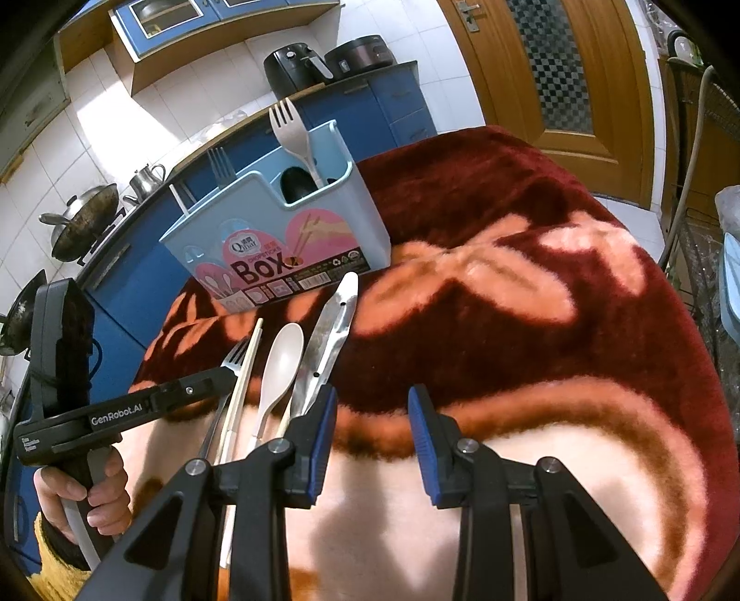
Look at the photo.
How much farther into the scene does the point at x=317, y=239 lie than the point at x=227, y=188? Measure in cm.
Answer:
3.7
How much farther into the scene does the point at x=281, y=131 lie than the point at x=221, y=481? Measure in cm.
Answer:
11.8
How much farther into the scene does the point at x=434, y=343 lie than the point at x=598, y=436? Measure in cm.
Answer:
6.7
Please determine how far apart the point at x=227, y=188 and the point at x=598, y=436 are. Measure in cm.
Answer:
25.1
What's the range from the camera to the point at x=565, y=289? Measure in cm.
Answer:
13.2
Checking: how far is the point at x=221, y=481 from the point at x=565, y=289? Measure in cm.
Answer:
17.9
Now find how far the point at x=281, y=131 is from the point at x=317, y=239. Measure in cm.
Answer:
10.0
